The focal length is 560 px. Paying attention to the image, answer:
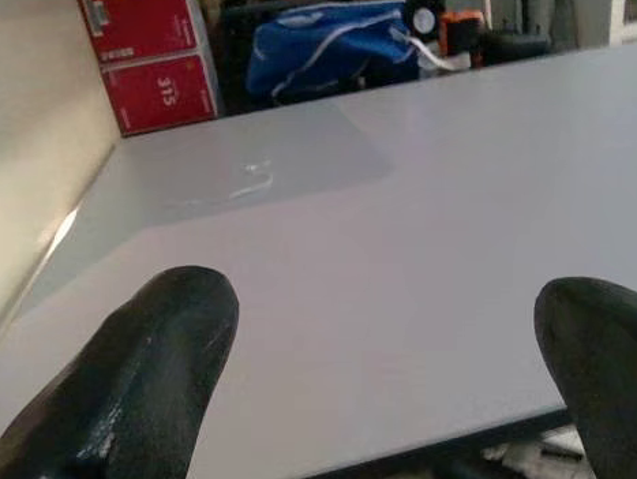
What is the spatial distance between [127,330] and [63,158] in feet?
2.06

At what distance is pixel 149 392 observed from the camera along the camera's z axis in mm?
69

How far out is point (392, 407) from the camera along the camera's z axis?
0.853ft

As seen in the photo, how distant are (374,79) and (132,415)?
0.98 m

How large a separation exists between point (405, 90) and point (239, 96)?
354 millimetres

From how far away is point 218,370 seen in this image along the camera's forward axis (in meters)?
0.10

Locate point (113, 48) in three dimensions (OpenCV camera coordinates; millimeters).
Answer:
(-314, -294, 868)

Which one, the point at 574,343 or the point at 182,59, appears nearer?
the point at 574,343

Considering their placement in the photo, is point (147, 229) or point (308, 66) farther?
point (308, 66)

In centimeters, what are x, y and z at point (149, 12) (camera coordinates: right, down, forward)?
(-25.8, -34.6, 85.9)

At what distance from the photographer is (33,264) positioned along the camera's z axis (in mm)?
487

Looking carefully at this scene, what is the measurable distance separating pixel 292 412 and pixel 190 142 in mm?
585

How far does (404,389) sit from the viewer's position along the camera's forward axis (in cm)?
26.9

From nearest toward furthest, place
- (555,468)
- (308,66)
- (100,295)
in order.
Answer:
(100,295)
(555,468)
(308,66)

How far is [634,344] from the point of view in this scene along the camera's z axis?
0.07 m

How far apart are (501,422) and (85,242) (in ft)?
1.32

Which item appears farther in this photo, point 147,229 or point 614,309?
point 147,229

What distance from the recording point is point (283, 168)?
2.012 ft

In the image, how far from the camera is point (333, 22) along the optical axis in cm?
93.1

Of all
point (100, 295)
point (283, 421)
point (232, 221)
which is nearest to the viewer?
point (283, 421)

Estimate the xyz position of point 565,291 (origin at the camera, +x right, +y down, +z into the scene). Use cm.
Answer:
(4.3, 0.9, 9.5)

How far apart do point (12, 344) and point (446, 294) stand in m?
0.28

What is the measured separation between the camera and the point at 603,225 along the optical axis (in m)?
0.38
